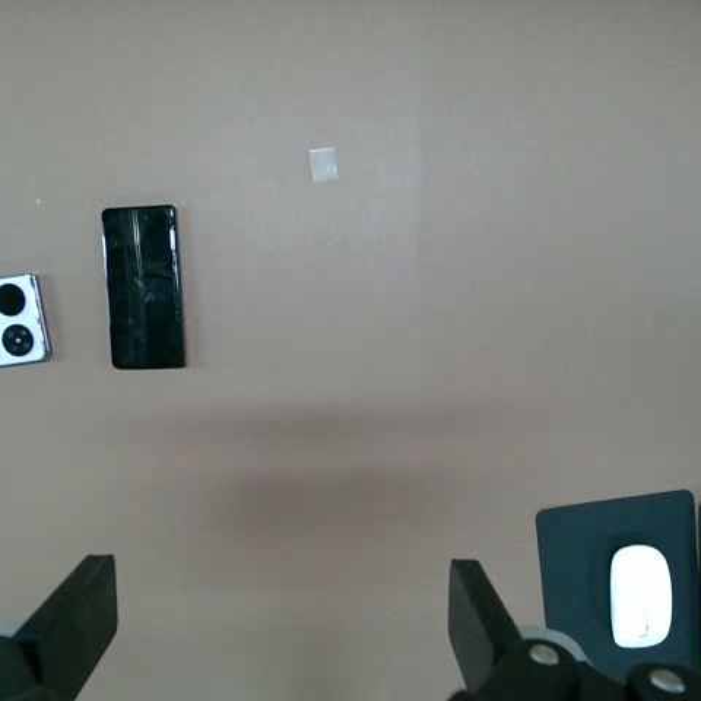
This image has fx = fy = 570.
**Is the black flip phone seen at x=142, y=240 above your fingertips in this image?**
yes

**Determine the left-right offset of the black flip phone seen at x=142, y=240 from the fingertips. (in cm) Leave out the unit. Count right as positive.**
-16.2

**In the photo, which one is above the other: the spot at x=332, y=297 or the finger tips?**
the spot at x=332, y=297

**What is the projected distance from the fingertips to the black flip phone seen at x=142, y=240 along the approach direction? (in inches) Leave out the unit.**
15.5

